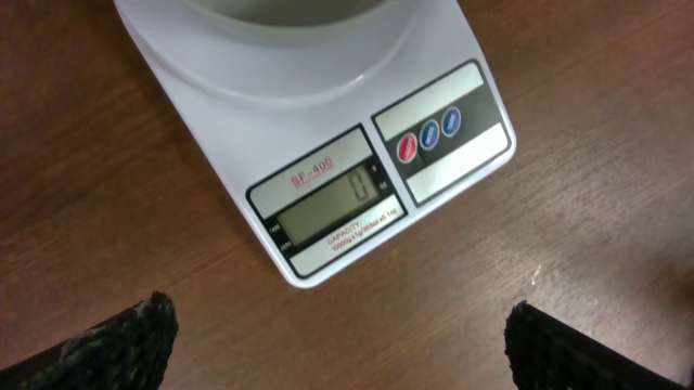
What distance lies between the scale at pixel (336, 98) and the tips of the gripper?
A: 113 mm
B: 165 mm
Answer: A
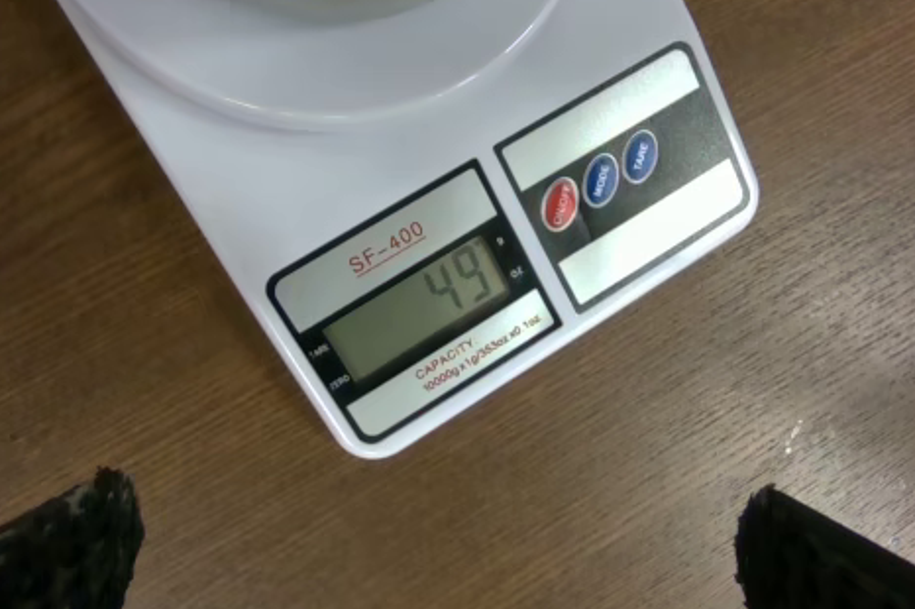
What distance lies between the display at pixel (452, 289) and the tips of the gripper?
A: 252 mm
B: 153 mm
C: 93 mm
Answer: C
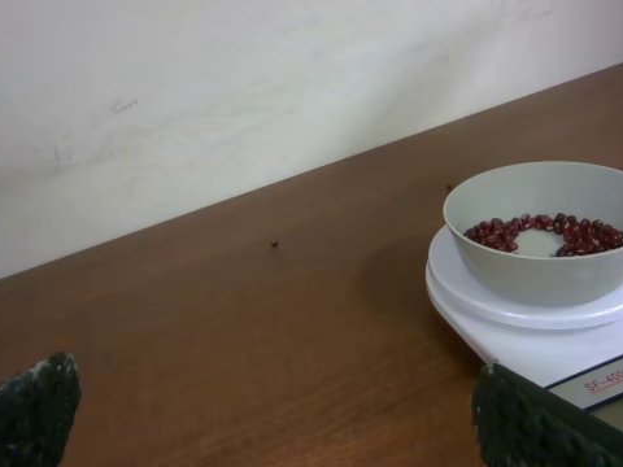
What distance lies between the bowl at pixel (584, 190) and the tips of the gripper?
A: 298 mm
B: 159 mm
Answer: A
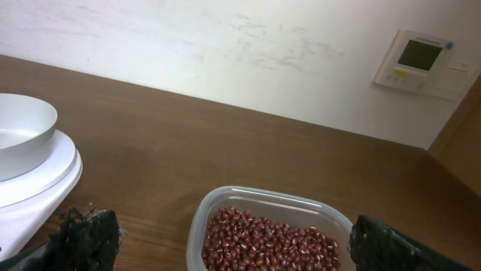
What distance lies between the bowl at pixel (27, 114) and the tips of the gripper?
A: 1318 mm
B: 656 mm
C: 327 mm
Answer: C
